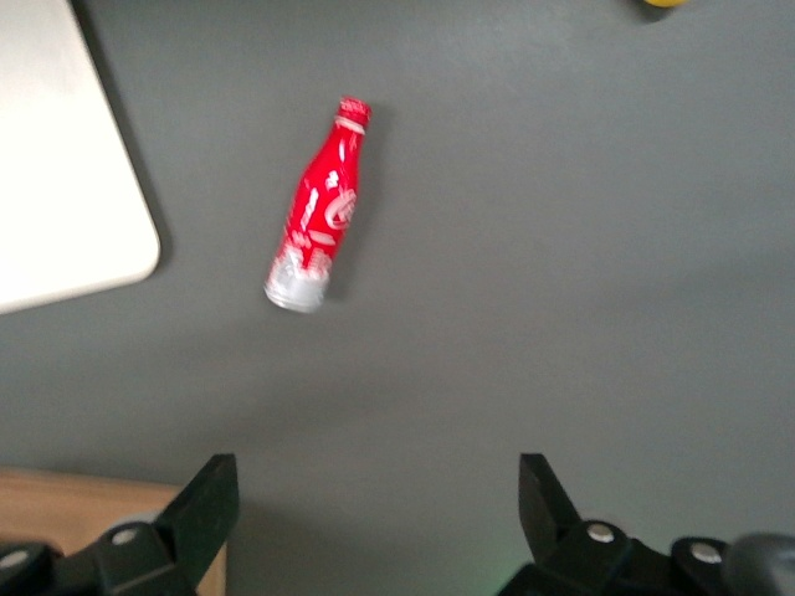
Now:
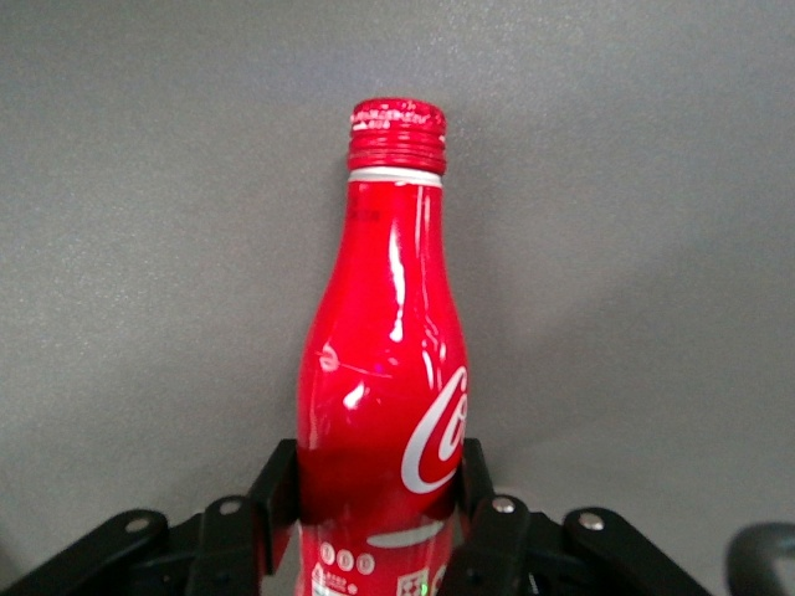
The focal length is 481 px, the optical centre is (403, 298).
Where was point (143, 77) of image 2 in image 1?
[266, 66]
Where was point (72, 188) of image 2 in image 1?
[230, 99]
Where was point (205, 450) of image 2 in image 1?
[253, 210]
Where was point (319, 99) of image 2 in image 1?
[327, 92]
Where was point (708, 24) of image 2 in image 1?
[475, 103]
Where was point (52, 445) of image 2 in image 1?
[198, 193]
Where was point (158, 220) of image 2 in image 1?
[258, 119]
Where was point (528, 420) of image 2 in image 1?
[375, 233]
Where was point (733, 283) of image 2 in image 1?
[464, 203]
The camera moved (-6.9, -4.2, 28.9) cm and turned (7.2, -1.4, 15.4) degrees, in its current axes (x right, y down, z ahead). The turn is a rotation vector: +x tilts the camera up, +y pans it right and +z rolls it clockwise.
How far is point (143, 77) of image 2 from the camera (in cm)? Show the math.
Match in image 1: (266, 66)
Lens distortion: small
With the camera's turn undone = (266, 66) rotated by (-7.2, 1.4, -15.4) degrees = (239, 177)
Shift in y = 177 − 77 = 100 px
Pixels from centre = 177 − 298 = -121 px
Depth = (focal length × move down − pixels from centre × move ahead) / shift = (481 × (-4.2) − (-121) × 28.9) / 100 = (-2020.2 − (-3496.9)) / 100 = 1476.7 / 100 = 14.8 cm
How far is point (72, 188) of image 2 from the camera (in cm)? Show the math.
Match in image 1: (230, 99)
Lens distortion: small
With the camera's turn undone = (230, 99) rotated by (-7.2, 1.4, -15.4) degrees = (212, 216)
Shift in x = 212 − 72 = 140 px
Pixels from centre = 212 − 403 = -191 px
Depth = (focal length × move right − pixels from centre × move ahead) / shift = (481 × (-6.9) − (-191) × 28.9) / 140 = (-3318.9 − (-5519.9)) / 140 = 2201 / 140 = 15.7 cm
